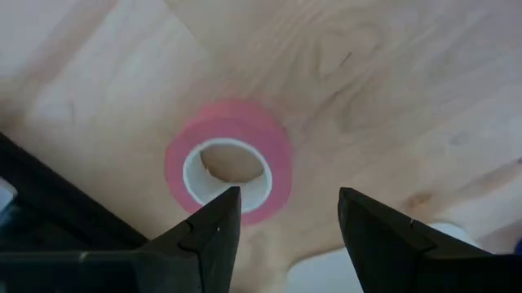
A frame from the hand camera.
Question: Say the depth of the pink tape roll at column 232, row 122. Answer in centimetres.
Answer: 11.8 cm

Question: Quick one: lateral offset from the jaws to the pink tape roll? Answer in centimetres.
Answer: 2.4 cm to the left

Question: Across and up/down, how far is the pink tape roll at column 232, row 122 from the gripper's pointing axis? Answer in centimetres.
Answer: 2.4 cm to the left and 2.6 cm up

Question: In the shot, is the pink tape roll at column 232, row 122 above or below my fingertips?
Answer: above

